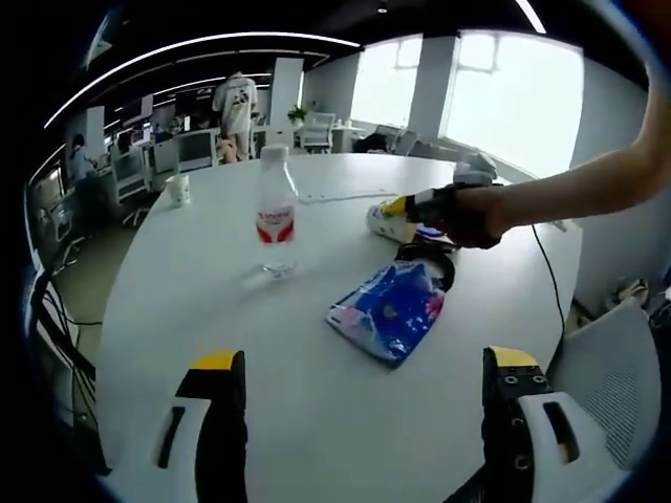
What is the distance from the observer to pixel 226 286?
0.888 feet

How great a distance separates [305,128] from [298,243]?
303.7 centimetres

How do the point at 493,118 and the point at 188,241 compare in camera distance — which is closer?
the point at 188,241

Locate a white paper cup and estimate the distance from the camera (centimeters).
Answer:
(179,189), 42.3 centimeters

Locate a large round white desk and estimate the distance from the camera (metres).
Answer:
(314, 419), 0.158 metres

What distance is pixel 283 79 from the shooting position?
3.78 meters

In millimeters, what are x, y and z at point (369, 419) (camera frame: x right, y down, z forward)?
(12, 148, 164)

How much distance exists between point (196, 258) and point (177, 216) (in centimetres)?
22.8

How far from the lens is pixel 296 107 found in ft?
9.96

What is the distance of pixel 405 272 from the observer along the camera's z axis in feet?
0.96

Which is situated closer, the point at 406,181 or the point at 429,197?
the point at 429,197

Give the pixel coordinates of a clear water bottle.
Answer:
(276,213)

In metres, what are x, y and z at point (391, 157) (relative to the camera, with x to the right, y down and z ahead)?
(0.201, -0.574, 1.167)

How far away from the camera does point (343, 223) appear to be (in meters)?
0.45

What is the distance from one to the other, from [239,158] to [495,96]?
10.061 ft

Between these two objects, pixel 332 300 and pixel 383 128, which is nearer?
pixel 332 300

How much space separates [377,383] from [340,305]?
0.355ft

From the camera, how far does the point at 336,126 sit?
3.06m

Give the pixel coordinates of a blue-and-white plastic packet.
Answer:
(390, 308)

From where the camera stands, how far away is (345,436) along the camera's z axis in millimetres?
148

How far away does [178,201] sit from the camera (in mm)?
439
